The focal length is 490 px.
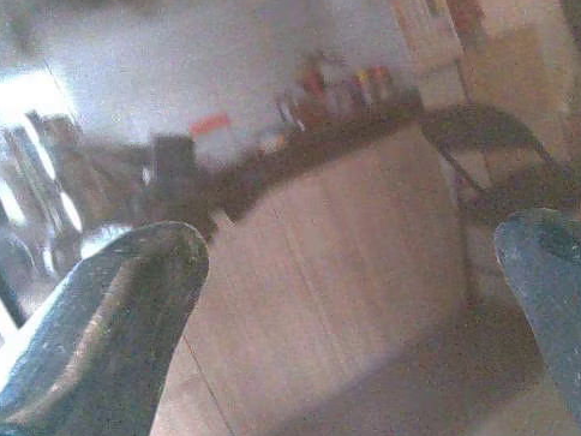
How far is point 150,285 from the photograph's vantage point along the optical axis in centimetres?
7.9

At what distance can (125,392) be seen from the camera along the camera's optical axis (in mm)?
70

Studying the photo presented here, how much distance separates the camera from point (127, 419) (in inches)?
2.81

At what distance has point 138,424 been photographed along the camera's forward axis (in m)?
0.075

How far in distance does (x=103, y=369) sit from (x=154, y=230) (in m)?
0.029

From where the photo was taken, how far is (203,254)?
102 mm

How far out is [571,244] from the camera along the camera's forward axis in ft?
0.240

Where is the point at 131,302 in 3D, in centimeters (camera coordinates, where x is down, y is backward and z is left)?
(1.2, -7.2, 2.3)

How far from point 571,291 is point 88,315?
0.071 m

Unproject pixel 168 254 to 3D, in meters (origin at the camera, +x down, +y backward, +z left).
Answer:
(0.006, -0.087, 0.021)

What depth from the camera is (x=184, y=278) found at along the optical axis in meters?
0.092

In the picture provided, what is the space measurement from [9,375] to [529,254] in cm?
8.1

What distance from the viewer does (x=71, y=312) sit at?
0.067 metres

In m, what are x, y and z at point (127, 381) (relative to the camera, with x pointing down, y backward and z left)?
(0.023, -0.070, 0.022)

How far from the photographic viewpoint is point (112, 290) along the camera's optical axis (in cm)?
7.1
